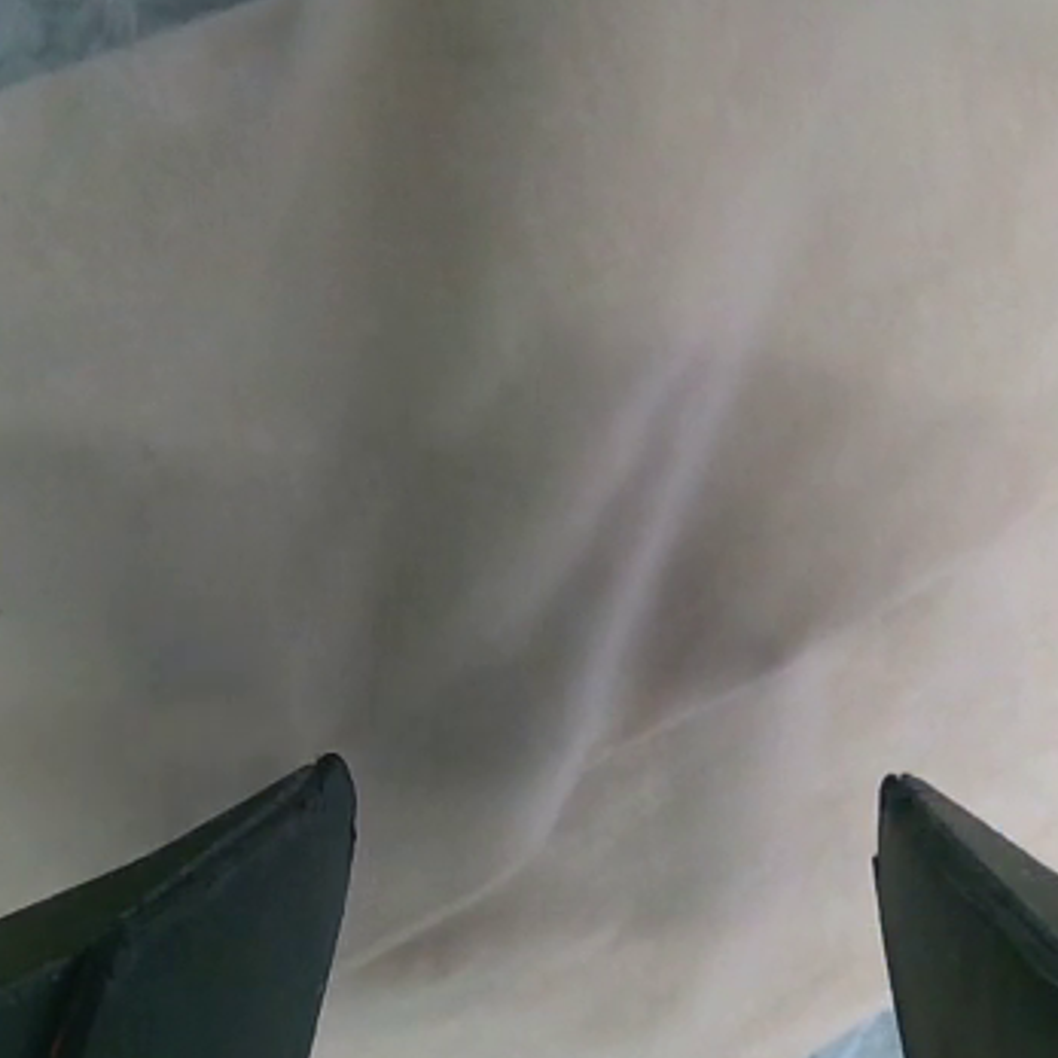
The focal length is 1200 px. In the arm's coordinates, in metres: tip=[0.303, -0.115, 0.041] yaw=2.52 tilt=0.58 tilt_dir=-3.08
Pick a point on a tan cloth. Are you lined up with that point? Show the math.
Tan cloth: pixel (638, 379)
Going straight down, the gripper lands at: (523, 679)
Gap right in the image ≈ 0.017 m
Gap up in the image ≈ 0.044 m
Image right, in the arm's axes = (cos(yaw), sin(yaw)) = (cos(2.52), sin(2.52)) = (-0.813, 0.582)
Image up, in the arm's axes = (-sin(yaw), cos(yaw)) = (-0.582, -0.813)
Move = gap right × image right + gap up × image up = 0.017 × (-0.813, 0.582) + 0.044 × (-0.582, -0.813) = (-0.039, -0.026) m
Target = tip + move = (0.303, -0.115) + (-0.039, -0.026) = (0.264, -0.141) m
Length of the move = √((-0.039)² + (-0.026)²) = 0.047 m
Lined up (within 0.02 m)? 0.047 ≥ 0.02, so no
